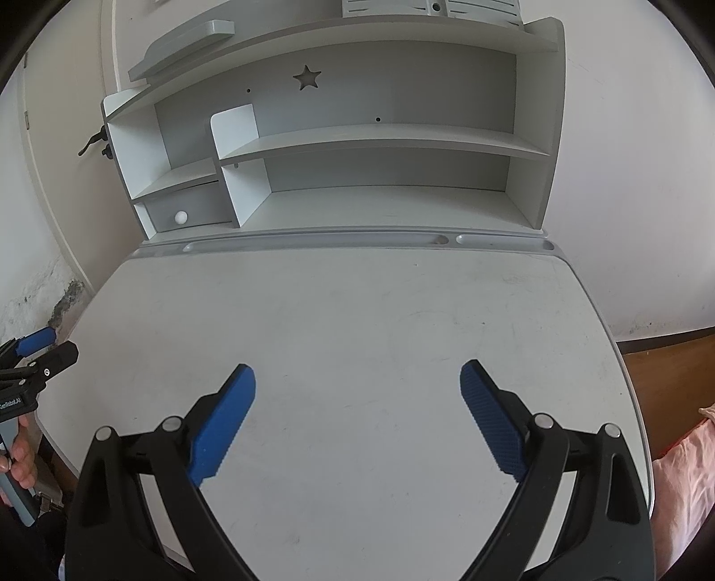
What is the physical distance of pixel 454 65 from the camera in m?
0.32

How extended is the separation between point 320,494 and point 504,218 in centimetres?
43.9

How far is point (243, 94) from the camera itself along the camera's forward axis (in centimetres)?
38.6

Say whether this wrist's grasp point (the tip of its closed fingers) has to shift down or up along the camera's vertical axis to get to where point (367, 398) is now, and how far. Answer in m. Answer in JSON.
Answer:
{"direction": "down", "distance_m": 0.046}

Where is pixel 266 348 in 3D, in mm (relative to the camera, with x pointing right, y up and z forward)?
(-87, -53, 244)

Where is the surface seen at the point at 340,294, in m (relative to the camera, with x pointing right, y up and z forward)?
(-0.020, -0.002, 0.290)

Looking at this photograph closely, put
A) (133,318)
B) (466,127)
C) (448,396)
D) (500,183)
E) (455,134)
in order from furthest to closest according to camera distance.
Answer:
(500,183), (466,127), (455,134), (133,318), (448,396)

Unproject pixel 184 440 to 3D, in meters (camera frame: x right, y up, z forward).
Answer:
(-0.051, -0.043, 0.059)

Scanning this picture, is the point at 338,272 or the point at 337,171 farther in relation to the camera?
the point at 337,171

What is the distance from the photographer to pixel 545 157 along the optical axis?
0.929 feet

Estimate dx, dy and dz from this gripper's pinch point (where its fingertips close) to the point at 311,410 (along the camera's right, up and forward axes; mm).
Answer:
(-38, -55, 68)

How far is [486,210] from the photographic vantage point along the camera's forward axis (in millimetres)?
412

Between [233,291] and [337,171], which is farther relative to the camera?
[337,171]

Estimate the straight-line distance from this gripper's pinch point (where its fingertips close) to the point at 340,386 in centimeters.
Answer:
9.3

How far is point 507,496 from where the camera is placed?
0.13 metres

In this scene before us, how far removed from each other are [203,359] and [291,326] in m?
0.10

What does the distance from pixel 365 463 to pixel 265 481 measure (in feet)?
0.24

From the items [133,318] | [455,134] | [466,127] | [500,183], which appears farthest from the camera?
[500,183]

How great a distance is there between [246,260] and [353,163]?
0.27 metres

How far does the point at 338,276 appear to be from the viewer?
31.3cm

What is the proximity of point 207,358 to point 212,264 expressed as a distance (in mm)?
170

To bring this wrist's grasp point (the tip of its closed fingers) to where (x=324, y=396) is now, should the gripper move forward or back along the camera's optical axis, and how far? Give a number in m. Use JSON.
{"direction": "forward", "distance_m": 0.077}

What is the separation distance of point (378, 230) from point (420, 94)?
0.26 m

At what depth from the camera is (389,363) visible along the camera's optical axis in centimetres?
22.4

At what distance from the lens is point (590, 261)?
578mm

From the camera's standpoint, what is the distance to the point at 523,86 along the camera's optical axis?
29.3 centimetres
